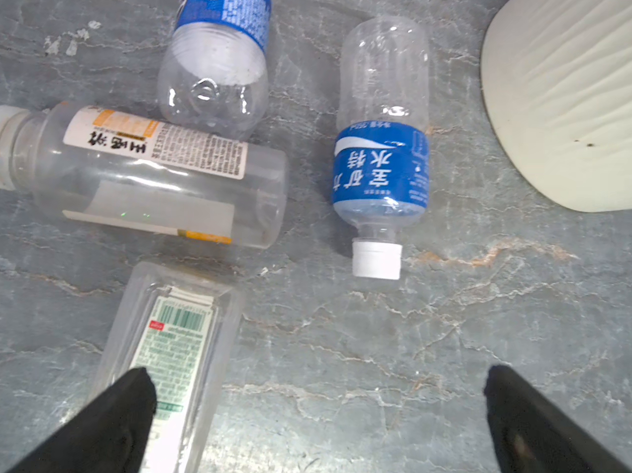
### If a hand at the photo's centre retreats from the white-orange label at 171,145, does it go left or right?
Options: left | right
right

### In standard pixel coordinates, does the white-orange label at 171,145 have a smaller x-coordinate than the white cap at 377,260?
Options: no | yes
yes

### Could a small rightward step, from the camera's view, help line the gripper up with the white cap at 377,260?
Options: yes | no
yes

### With y measured downward from the top of the image, whose center has the higher y number, the white-orange label at 171,145 or the white cap at 377,260?
Options: the white cap | the white-orange label
the white cap

